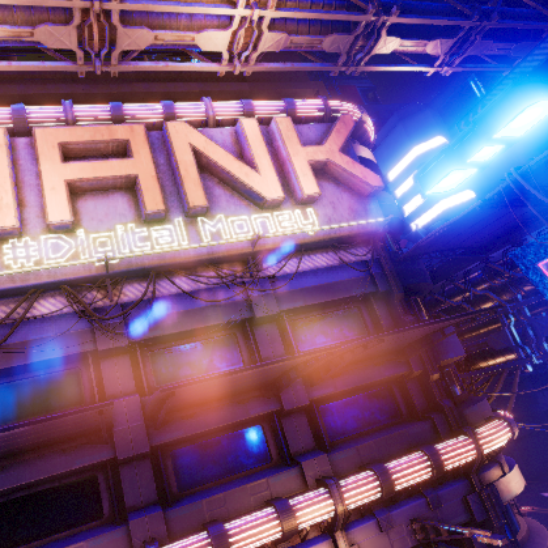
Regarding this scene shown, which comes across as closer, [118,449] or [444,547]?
[118,449]

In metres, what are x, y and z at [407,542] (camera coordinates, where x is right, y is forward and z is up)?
(3.81, 12.67, -7.84)

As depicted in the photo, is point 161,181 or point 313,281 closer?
point 161,181

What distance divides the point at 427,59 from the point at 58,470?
83.3m

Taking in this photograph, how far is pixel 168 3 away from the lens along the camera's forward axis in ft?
40.9

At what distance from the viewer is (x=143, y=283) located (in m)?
12.6

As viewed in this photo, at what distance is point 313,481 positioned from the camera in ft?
40.1

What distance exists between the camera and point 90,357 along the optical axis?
11.6 metres

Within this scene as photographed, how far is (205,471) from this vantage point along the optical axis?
1203 cm

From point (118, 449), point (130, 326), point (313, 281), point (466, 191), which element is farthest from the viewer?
point (466, 191)

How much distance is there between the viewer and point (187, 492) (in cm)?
1148

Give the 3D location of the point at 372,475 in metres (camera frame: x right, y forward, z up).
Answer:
(2.72, 12.25, -5.74)

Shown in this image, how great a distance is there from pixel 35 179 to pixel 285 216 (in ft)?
26.2

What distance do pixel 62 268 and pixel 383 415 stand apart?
11472 millimetres

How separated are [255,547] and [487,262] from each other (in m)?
14.0

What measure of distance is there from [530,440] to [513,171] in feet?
130

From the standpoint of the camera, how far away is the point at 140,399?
1149cm

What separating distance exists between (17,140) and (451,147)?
1368cm

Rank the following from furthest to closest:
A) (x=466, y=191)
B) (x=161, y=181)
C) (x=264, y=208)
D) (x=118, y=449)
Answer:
(x=466, y=191) > (x=264, y=208) > (x=161, y=181) > (x=118, y=449)

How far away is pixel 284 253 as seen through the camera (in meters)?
14.6

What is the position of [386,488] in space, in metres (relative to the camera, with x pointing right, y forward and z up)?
(3.08, 12.12, -6.02)

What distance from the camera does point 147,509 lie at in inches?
420

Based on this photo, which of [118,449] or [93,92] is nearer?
[118,449]
